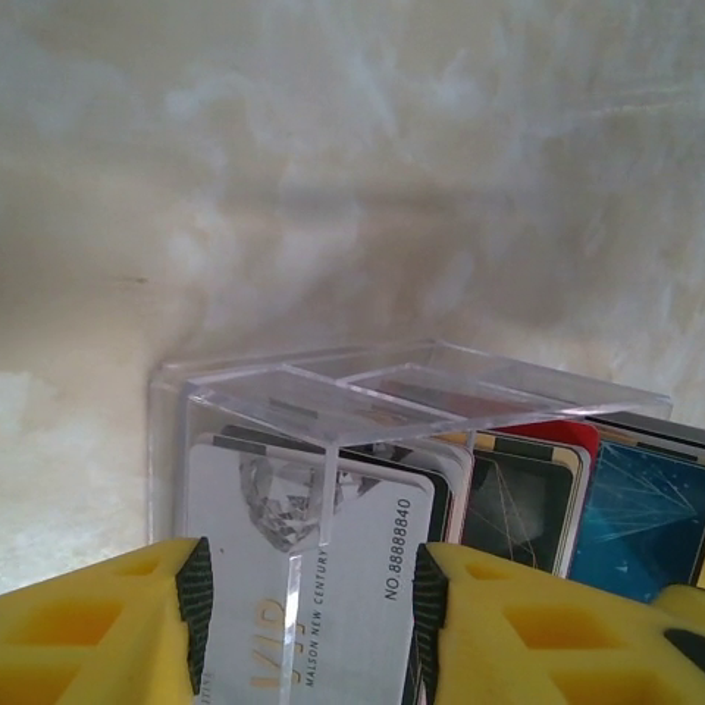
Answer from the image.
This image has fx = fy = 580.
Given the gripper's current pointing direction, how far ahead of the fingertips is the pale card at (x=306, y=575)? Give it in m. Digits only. 0.027
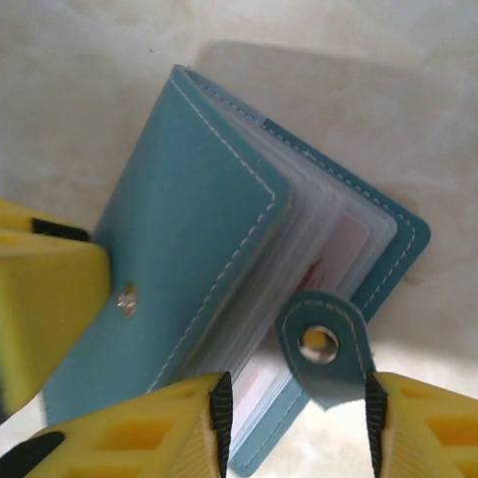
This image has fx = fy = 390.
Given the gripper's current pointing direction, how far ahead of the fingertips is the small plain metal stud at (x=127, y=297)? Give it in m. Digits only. 0.018
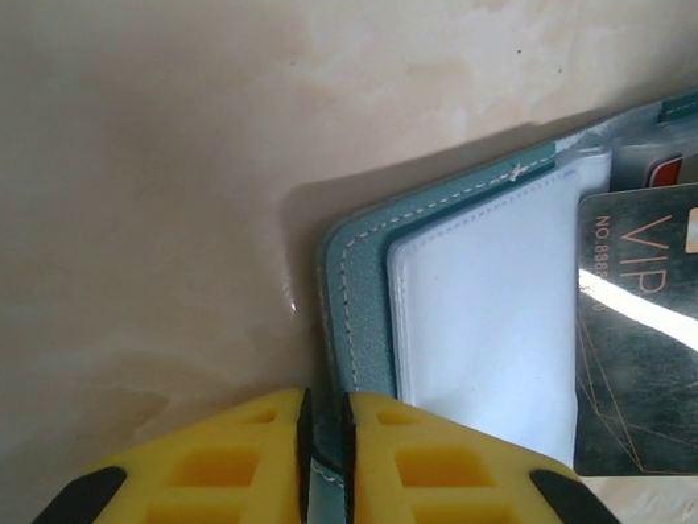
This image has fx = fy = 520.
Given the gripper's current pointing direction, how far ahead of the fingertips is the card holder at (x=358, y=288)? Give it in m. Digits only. 0.006
